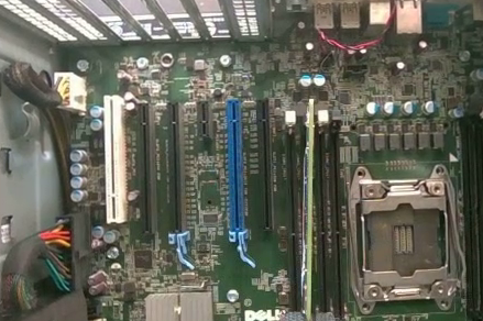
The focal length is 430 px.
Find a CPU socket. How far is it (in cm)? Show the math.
Position in the image: (405, 258)
Opposite edges: (404, 181), (405, 300)
Size in pixels = sqrt((405 - 404)^2 + (300 - 181)^2) = 119 px
Physical size: about 8.3 cm
Depth = focal length * physical size / size in pixels = 430 * 8.3 / 119 = 30.0 cm
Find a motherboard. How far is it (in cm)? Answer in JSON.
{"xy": [237, 161], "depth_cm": 29.9}
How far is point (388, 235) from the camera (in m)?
0.303
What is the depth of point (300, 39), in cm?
30.6
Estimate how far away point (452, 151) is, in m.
0.308
